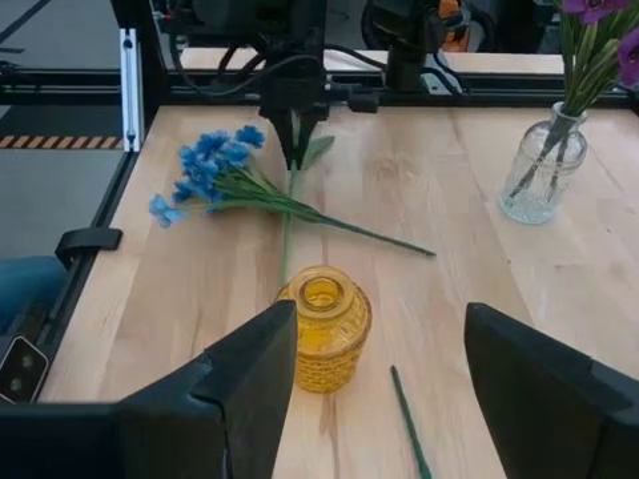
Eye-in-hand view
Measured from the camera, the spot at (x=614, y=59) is 32.0 cm away.
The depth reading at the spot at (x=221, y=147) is 49.4 cm.
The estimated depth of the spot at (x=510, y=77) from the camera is 66.4 cm.
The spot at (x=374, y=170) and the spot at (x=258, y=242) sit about 17.7 cm from each other.
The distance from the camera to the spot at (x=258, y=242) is 45.3 cm.
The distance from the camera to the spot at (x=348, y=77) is 65.3 cm.
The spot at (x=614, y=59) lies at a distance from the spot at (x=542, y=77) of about 38.9 cm.
